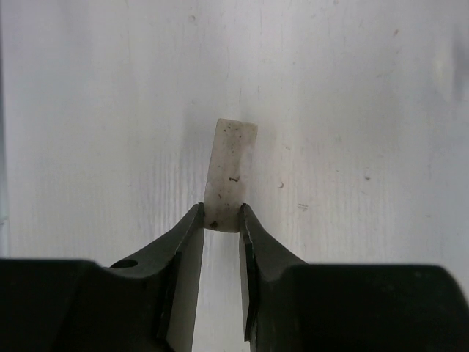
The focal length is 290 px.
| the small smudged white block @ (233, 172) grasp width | 21 millimetres |
